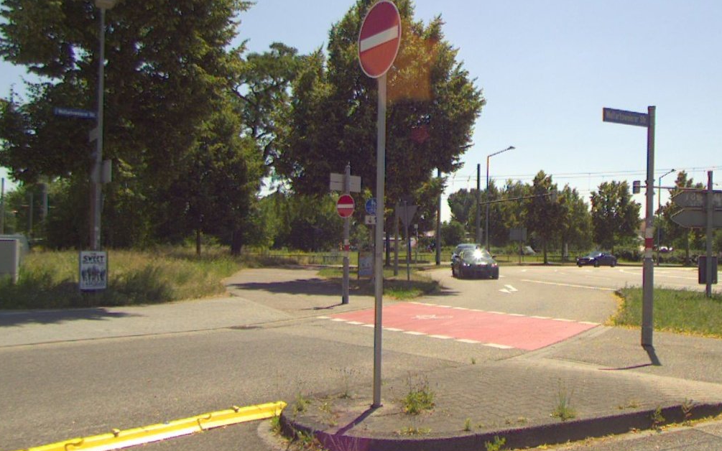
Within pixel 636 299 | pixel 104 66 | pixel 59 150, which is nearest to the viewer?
pixel 636 299

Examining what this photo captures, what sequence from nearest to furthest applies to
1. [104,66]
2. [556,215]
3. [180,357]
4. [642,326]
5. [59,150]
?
[180,357] < [642,326] < [104,66] < [59,150] < [556,215]

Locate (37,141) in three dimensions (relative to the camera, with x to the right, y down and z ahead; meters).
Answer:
(-8.60, -2.16, 19.46)

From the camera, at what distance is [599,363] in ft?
25.9

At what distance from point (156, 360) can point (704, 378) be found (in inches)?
244

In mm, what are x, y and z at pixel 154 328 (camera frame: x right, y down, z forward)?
(-3486, 1685, 12206)

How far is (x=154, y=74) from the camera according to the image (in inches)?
851

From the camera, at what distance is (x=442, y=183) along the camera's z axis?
48.5 metres

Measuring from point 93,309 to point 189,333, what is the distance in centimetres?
459

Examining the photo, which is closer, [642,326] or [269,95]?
[642,326]

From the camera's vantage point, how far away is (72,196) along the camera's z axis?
4076 cm

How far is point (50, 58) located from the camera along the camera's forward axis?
1926cm

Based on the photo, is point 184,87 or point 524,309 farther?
point 184,87

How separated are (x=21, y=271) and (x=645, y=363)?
19425mm

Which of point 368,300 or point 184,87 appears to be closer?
point 368,300

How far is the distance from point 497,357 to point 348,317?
5.98m

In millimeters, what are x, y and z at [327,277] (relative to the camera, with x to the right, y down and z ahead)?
(-1250, 1939, 27228)

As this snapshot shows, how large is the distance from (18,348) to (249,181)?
1115 inches

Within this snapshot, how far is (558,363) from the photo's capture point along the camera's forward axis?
24.7 ft

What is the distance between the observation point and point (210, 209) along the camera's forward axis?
1477 inches

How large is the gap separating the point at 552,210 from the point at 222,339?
6409 centimetres

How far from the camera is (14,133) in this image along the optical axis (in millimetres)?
18949

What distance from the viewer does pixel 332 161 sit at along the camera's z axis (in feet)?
83.8
